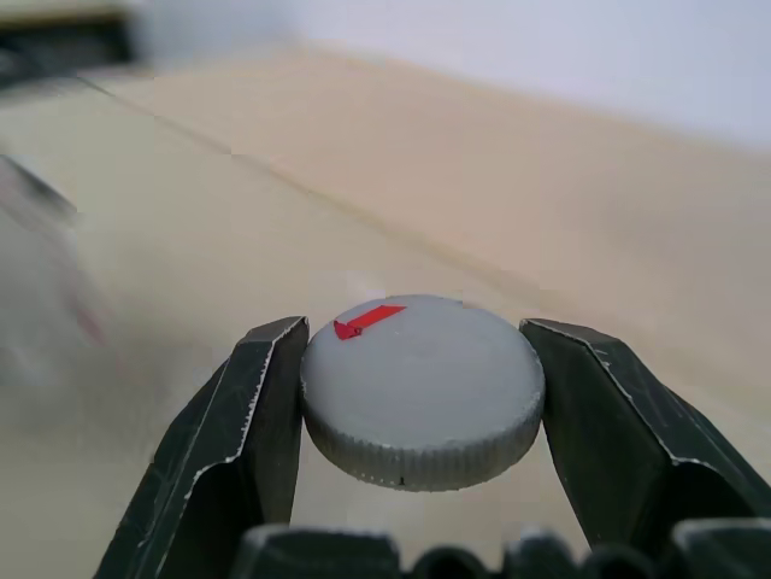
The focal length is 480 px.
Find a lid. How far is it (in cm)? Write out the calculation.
Location: (421, 387)
Opposite edges: (302, 393), (543, 393)
Size in pixels = 543 - 302 = 241 px
Physical size ≈ 4.2 cm
Distance = focal length × physical size / size in pixels = 480 × 4.2 / 241 = 8.4 cm
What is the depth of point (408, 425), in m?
0.075
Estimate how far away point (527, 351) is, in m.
0.090
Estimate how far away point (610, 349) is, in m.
0.074
